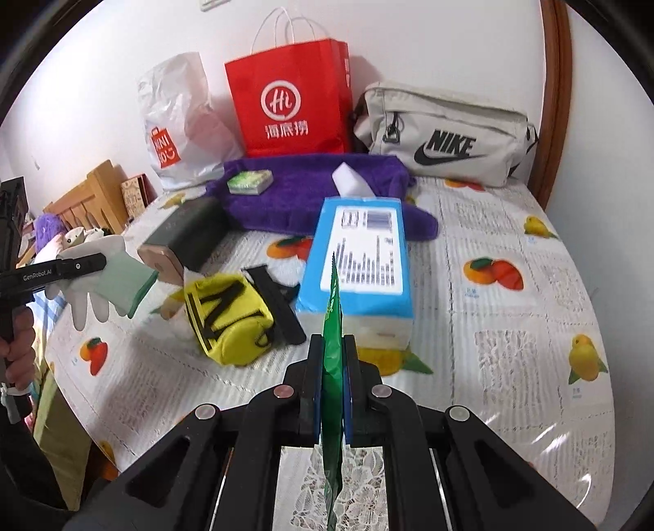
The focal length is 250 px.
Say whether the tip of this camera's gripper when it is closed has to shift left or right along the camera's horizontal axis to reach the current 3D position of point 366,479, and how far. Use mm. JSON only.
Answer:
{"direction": "right", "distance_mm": 24}

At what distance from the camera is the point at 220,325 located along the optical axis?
0.21 metres

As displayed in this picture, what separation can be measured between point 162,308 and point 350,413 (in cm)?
30.1

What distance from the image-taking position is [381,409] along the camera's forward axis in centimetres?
6.9

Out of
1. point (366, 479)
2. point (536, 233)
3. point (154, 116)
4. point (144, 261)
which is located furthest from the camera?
point (154, 116)

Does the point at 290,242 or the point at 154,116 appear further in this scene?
the point at 154,116

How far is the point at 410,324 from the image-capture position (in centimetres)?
17.9

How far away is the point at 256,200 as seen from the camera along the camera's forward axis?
1.358ft

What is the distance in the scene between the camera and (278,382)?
0.20 metres

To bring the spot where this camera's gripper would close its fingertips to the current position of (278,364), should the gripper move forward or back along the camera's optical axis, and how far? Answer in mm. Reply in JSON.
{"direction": "forward", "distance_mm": 83}

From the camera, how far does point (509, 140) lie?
33.5cm

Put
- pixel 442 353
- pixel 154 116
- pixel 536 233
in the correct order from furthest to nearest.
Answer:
pixel 154 116, pixel 536 233, pixel 442 353

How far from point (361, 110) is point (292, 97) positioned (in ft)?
0.51

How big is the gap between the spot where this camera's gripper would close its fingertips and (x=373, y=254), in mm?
108

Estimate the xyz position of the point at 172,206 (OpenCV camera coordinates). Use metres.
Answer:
(-0.362, -0.161, 0.469)

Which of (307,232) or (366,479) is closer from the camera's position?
(366,479)

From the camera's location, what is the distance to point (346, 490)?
0.13 metres

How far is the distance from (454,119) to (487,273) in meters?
0.30

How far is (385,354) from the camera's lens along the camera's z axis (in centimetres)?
21.0

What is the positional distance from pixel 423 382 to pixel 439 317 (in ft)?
0.23

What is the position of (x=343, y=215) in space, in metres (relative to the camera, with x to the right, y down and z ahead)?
(0.011, -0.065, 0.255)

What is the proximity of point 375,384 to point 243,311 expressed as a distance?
178mm

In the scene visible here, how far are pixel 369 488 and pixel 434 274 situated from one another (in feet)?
0.74

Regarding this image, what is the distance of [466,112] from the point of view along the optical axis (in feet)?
1.11

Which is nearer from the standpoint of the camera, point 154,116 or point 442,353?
point 442,353

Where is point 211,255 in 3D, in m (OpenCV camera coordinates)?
(-0.175, -0.033, 0.332)

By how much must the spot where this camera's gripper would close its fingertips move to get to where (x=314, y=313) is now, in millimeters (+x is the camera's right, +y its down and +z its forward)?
(-15, -10, 55)
